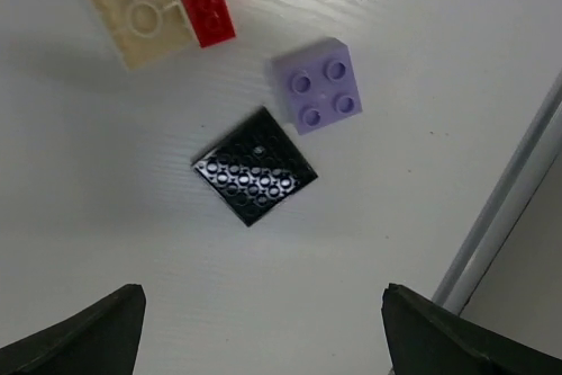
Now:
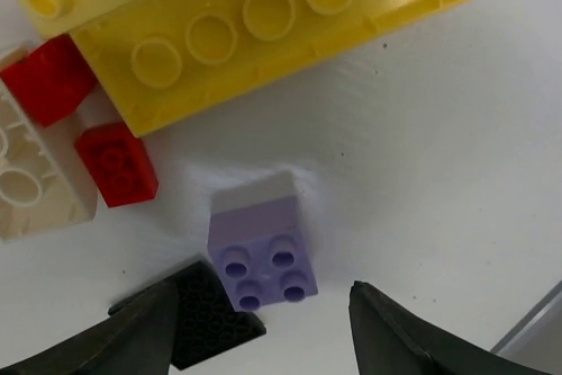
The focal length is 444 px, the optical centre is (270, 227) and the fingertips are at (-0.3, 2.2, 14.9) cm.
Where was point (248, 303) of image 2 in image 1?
[311, 119]
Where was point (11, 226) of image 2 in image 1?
[135, 56]
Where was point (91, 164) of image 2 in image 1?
[190, 8]
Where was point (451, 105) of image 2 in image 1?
out of view
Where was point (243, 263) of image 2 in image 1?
[308, 77]
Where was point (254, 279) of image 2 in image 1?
[314, 99]
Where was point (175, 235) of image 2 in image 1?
[244, 83]
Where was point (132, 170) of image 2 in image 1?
[220, 11]
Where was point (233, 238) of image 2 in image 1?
[295, 63]
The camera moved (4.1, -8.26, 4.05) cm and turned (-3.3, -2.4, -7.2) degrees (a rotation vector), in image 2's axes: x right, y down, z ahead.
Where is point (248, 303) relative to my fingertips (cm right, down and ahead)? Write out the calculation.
Same point in image 1: (311, 119)
Lens distortion: small
Corrected for the turn = (311, 119) rotated by (3.3, 2.4, 7.2) degrees = (346, 98)
Parallax in y = 98 - 303 = -205 px
Pixels from centre = 98 - 227 = -129 px
Depth = (focal length × move down - pixels from centre × move ahead) / parallax = (444 × (-8.26) - (-129) × 4.05) / (-205) = (-3667.44 - (-522.45)) / (-205) = -3144.99 / (-205) = 15.3 cm
Right of the camera = (x - centre x) × depth / focal length = (248 - 270) × 15.3 / 444 = -0.8 cm
Down from the camera = (y - centre y) × depth / focal length = (303 - 227) × 15.3 / 444 = 2.6 cm
From the fingertips = (right, down, depth) - fingertips = (-0.8, 2.6, 15.3) - (-0.3, 2.2, 14.9) = (-0.5, 0.4, 0.4) cm
Between the fingers? yes
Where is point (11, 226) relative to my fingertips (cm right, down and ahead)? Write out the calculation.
Same point in image 1: (135, 56)
Lens distortion: small
Corrected for the turn = (135, 56) rotated by (3.3, 2.4, 7.2) degrees = (176, 13)
Parallax in y = 13 - 226 = -213 px
Pixels from centre = 13 - 227 = -214 px
Depth = (focal length × move down - pixels from centre × move ahead) / parallax = (444 × (-8.26) - (-214) × 4.05) / (-213) = (-3667.44 - (-866.7)) / (-213) = -2800.74 / (-213) = 13.1 cm
Right of the camera = (x - centre x) × depth / focal length = (11 - 270) × 13.1 / 444 = -7.6 cm
Down from the camera = (y - centre y) × depth / focal length = (226 - 227) × 13.1 / 444 = 0.0 cm
From the fingertips = (right, down, depth) - fingertips = (-7.6, 0.0, 13.1) - (-0.3, 2.2, 14.9) = (-7.3, -2.2, -1.8) cm
Between the fingers? no
